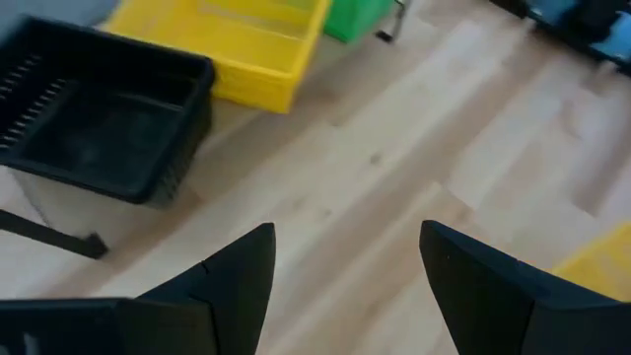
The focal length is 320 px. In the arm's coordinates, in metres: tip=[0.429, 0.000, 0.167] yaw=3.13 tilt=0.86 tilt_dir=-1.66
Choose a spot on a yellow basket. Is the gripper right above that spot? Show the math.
Yellow basket: at (257, 35)
Spot straight below the gripper: (314, 306)
Error right in the image ≈ -0.064 m
Error up in the image ≈ 0.257 m
Image right, in the arm's axes = (cos(yaw), sin(yaw)) = (cos(3.13), sin(3.13)) = (-1.000, 0.012)
Image up, in the arm's axes = (-sin(yaw), cos(yaw)) = (-0.012, -1.000)
Move = error right * image right + error up * image up = -0.064 * (-1.000, 0.012) + 0.257 * (-0.012, -1.000) = (0.061, -0.258) m
Target = tip + move = (0.429, 0.000) + (0.061, -0.258) = (0.490, -0.258) m
Distance to move = sqrt(0.061^2 + (-0.258)^2) = 0.265 m
Lined up (within 0.02 m)? 0.265 >= 0.02, so no
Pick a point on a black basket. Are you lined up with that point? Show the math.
Black basket: at (105, 93)
Spot straight below the gripper: (314, 306)
Error right in the image ≈ -0.189 m
Error up in the image ≈ 0.167 m
Image right, in the arm's axes = (cos(yaw), sin(yaw)) = (cos(3.13), sin(3.13)) = (-1.000, 0.012)
Image up, in the arm's axes = (-sin(yaw), cos(yaw)) = (-0.012, -1.000)
Move = error right * image right + error up * image up = -0.189 * (-1.000, 0.012) + 0.167 * (-0.012, -1.000) = (0.187, -0.169) m
Target = tip + move = (0.429, 0.000) + (0.187, -0.169) = (0.616, -0.169) m
Distance to move = sqrt(0.187^2 + (-0.169)^2) = 0.252 m
Lined up (within 0.02 m)? 0.252 >= 0.02, so no
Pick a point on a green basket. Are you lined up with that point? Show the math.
Green basket: at (356, 15)
Spot straight below the gripper: (314, 306)
Error right in the image ≈ 0.032 m
Error up in the image ≈ 0.241 m
Image right, in the arm's axes = (cos(yaw), sin(yaw)) = (cos(3.13), sin(3.13)) = (-1.000, 0.012)
Image up, in the arm's axes = (-sin(yaw), cos(yaw)) = (-0.012, -1.000)
Move = error right * image right + error up * image up = 0.032 * (-1.000, 0.012) + 0.241 * (-0.012, -1.000) = (-0.035, -0.241) m
Target = tip + move = (0.429, 0.000) + (-0.035, -0.241) = (0.394, -0.241) m
Distance to move = sqrt((-0.035)^2 + (-0.241)^2) = 0.244 m
Lined up (within 0.02 m)? 0.244 >= 0.02, so no
